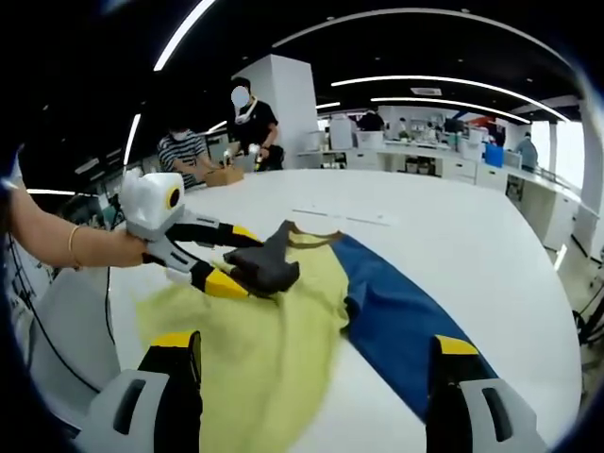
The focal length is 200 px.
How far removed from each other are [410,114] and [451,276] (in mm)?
6548

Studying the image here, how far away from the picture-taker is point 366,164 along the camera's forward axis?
7.205ft

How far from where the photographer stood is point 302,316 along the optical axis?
239 mm

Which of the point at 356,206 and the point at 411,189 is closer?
the point at 356,206

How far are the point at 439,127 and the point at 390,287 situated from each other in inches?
254.85

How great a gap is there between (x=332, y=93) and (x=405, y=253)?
6.387m

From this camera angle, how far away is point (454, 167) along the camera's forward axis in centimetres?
160.6

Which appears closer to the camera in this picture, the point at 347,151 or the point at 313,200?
the point at 313,200

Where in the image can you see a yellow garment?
[255, 359]

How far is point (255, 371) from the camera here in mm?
177

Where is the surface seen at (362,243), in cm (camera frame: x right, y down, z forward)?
(10.0, -0.1, 38.4)

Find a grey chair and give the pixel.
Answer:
(66, 321)

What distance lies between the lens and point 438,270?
28.1 centimetres

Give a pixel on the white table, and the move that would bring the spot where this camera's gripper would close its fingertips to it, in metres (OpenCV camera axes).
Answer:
[472,236], offset (0.352, -0.072, 0.218)

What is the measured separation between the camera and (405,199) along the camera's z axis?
566 millimetres

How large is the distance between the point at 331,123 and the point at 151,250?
2564 mm

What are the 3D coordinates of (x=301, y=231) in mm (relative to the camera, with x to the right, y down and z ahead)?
(-22, -26, 439)

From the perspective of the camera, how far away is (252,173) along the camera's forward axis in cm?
150.3

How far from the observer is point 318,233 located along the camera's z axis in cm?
43.9

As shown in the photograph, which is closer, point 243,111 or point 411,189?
point 411,189

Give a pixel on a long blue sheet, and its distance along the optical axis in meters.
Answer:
(406, 311), 0.221 meters
